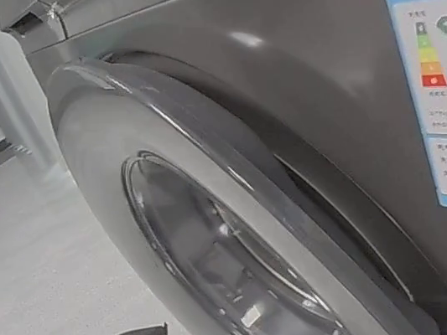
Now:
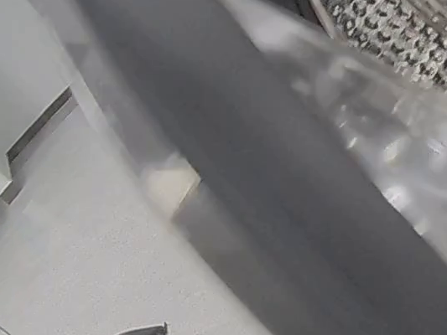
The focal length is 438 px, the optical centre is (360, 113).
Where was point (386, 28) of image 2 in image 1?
hidden
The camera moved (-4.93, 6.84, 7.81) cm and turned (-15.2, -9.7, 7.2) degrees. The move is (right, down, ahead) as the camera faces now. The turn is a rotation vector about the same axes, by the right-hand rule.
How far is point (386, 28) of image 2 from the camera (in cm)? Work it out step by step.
In image 1: hidden, so can't triangulate
Depth by eye ≈ 64.5 cm
